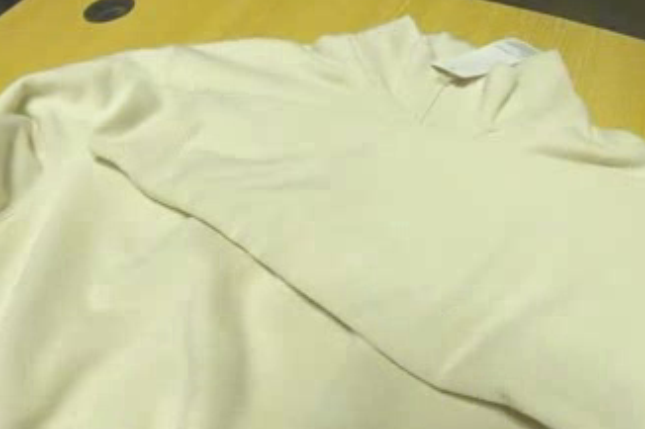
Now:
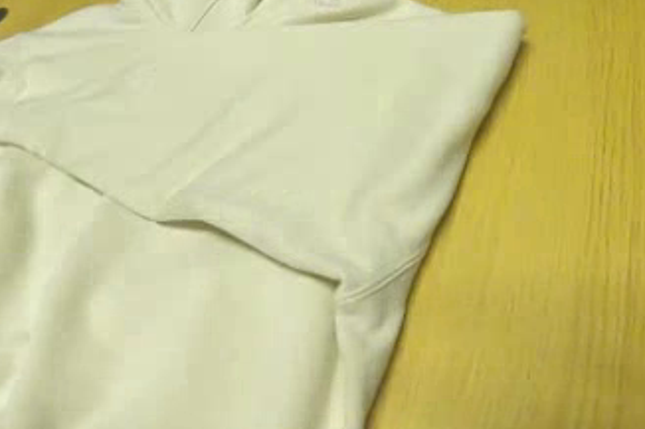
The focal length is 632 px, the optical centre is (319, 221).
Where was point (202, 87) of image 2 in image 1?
[463, 212]
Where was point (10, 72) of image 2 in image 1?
[174, 103]
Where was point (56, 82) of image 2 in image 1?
[246, 139]
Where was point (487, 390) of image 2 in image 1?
out of view
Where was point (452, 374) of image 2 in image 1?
out of view
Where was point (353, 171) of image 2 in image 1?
out of view
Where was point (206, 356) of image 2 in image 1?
out of view
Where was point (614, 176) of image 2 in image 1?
out of view
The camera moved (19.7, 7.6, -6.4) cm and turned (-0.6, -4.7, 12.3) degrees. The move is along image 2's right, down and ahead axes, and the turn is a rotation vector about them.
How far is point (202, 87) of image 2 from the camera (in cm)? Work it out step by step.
In image 1: (463, 212)
Lens distortion: too large to triangulate
Depth by eye ~ 43.4 cm
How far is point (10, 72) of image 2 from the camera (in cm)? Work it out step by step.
In image 1: (174, 103)
Lens distortion: too large to triangulate
Depth by eye ~ 53.4 cm
